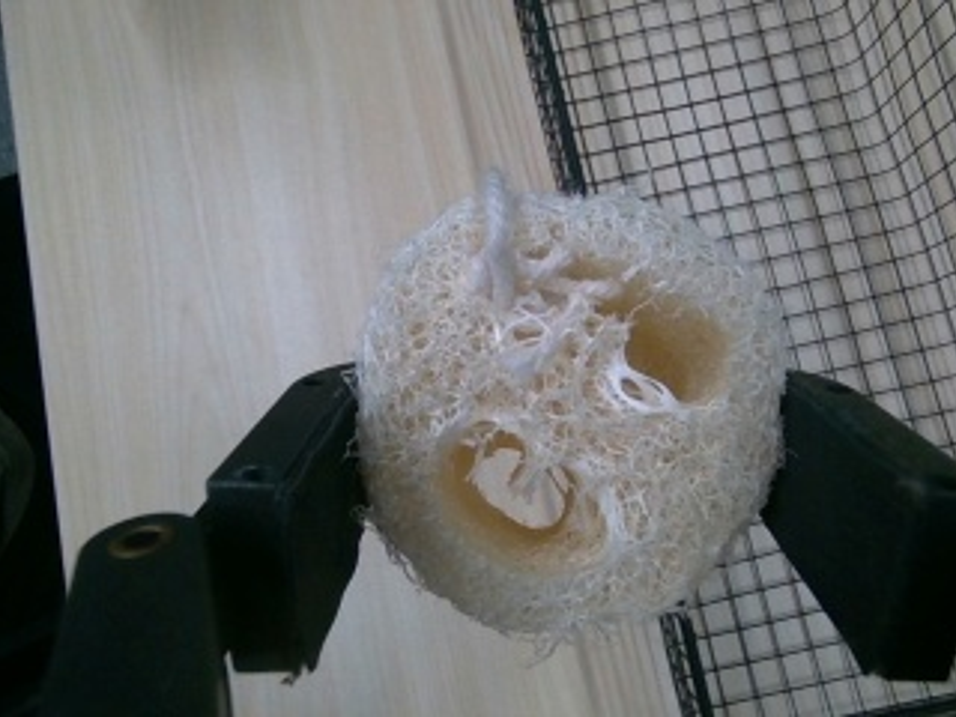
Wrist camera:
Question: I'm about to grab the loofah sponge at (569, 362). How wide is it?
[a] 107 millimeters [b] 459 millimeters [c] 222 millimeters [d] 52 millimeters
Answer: [d]

